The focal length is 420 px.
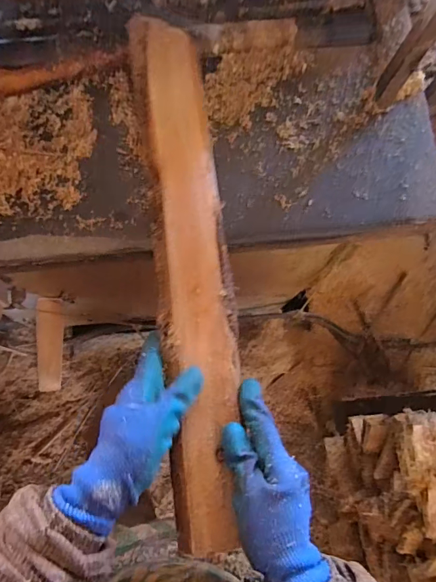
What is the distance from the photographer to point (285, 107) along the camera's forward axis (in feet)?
1.704

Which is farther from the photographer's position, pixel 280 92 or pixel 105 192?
pixel 280 92

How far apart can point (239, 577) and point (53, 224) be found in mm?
428

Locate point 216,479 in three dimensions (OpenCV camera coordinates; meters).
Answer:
(-0.002, 0.174, 0.366)

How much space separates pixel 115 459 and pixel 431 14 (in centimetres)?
48.6

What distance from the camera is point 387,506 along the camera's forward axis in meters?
0.803

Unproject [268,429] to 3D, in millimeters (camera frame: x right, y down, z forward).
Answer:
(45, 125, 365)

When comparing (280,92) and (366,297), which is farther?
(366,297)

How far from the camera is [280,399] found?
4.280ft

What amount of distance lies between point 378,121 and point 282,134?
11.5 centimetres

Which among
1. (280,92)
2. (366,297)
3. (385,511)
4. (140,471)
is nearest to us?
(140,471)

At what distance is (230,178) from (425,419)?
54.1 cm

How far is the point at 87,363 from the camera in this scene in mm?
1203

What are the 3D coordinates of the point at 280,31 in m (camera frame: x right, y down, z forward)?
(0.070, -0.298, 0.539)

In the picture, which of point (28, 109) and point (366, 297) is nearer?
point (28, 109)

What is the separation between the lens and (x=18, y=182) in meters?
0.456

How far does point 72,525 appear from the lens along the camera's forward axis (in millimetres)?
291

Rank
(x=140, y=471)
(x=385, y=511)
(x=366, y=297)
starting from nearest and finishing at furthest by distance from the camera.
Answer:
1. (x=140, y=471)
2. (x=385, y=511)
3. (x=366, y=297)

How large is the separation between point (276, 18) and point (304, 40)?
0.043 meters

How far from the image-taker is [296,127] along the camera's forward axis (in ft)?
1.686

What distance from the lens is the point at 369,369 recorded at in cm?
137.4

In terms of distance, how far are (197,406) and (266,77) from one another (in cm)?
38.7

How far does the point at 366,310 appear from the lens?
54.03 inches
